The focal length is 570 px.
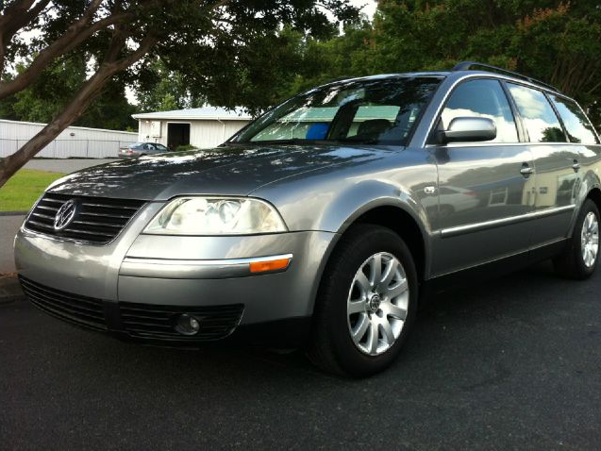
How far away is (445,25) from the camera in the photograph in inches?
578

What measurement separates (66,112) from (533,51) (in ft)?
40.1

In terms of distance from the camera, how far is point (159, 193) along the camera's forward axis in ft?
8.45

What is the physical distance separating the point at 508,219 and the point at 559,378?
3.99ft

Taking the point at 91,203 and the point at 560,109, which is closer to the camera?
the point at 91,203

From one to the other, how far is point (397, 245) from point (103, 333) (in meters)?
1.53

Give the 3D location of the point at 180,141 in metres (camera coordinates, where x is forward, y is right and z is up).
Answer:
(38.54, -8.07, 5.62)

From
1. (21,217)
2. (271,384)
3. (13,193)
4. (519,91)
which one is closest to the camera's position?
(271,384)

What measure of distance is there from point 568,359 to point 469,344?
56 cm

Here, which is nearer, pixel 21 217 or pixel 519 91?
pixel 519 91

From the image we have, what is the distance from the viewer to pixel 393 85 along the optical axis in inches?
153

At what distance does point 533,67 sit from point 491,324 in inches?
491

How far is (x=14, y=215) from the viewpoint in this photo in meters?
8.50

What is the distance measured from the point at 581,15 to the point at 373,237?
46.5 feet

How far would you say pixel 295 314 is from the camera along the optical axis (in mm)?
2572

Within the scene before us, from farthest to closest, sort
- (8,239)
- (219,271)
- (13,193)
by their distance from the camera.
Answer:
(13,193)
(8,239)
(219,271)

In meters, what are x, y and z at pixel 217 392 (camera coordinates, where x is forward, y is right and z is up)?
(2.80, -0.41, -0.82)

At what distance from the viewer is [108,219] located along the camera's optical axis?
103 inches

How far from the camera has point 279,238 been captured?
2.51 m

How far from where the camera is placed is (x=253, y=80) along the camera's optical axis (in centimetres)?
716

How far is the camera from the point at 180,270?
239 centimetres

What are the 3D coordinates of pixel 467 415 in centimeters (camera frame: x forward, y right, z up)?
(259, 76, -86)

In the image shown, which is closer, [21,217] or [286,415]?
[286,415]
